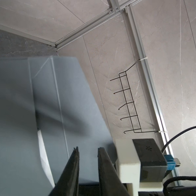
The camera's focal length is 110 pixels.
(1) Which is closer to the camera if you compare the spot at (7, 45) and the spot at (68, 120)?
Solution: the spot at (68, 120)
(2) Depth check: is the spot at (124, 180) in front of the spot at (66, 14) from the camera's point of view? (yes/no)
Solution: yes
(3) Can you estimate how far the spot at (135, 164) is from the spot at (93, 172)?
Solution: 2.2 inches
